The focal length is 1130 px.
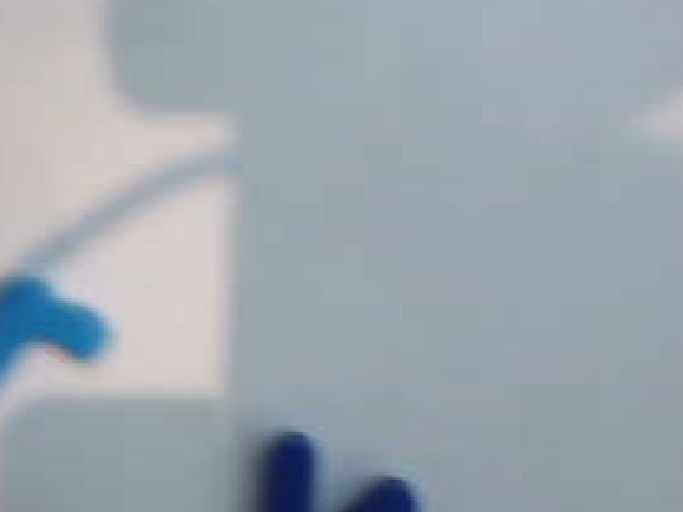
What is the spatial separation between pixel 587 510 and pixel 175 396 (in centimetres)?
6.0

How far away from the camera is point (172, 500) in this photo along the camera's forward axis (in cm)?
15.7

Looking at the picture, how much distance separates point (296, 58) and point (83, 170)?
3.3 centimetres

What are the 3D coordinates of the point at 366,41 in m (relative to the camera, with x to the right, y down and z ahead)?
(0.003, -0.029, 0.155)

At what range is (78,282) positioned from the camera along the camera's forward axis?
0.508 ft

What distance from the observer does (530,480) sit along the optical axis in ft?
0.522

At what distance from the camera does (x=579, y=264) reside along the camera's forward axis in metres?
0.158

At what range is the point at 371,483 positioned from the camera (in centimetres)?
15.8

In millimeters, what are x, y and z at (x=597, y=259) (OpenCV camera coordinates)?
(35, 1, 158)

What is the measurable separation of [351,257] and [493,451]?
0.034 metres

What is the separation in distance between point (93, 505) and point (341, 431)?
0.119 feet

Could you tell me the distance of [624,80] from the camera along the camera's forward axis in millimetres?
157

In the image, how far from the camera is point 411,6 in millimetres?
155

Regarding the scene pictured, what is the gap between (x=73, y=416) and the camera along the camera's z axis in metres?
0.156

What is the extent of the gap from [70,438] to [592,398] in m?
0.073

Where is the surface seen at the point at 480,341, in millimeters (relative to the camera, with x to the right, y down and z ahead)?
(19, 12, 158)

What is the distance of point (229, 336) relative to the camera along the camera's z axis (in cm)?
15.6

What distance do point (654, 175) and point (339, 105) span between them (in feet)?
0.146
